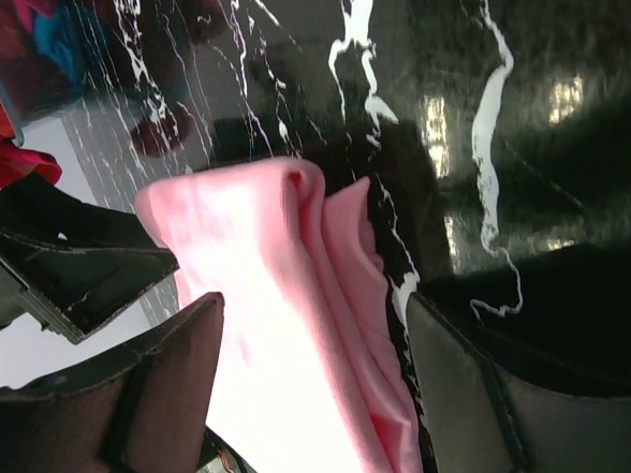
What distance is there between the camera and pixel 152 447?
0.08 metres

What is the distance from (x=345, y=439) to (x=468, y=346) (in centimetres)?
9.8

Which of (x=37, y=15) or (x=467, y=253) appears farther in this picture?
(x=37, y=15)

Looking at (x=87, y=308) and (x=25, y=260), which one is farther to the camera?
(x=87, y=308)

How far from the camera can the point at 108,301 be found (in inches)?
11.18

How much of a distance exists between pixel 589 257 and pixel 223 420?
28.8 cm

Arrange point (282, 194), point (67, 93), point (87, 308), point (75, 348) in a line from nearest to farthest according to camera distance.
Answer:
point (282, 194) → point (87, 308) → point (67, 93) → point (75, 348)

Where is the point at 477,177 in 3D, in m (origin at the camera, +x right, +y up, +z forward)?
(0.043, 0.016, 0.111)

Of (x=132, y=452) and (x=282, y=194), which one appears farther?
(x=282, y=194)

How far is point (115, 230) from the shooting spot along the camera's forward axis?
0.34 metres

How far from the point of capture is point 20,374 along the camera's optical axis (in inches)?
30.26

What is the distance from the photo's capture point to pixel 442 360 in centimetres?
10.4

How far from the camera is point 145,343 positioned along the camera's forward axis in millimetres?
95

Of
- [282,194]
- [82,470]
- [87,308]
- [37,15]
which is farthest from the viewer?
[37,15]

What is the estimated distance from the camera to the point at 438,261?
134mm

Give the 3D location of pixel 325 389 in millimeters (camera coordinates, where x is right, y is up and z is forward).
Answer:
(4, -61, 164)

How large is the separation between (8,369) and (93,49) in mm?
673

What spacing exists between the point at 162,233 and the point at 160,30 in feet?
0.41

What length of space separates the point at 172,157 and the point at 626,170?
279 millimetres

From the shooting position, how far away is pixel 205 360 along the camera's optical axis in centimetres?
12.0

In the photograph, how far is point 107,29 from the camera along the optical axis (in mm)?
305

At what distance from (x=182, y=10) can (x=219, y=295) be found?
148 millimetres

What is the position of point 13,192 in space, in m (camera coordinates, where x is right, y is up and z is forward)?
(-0.220, 0.032, 0.306)
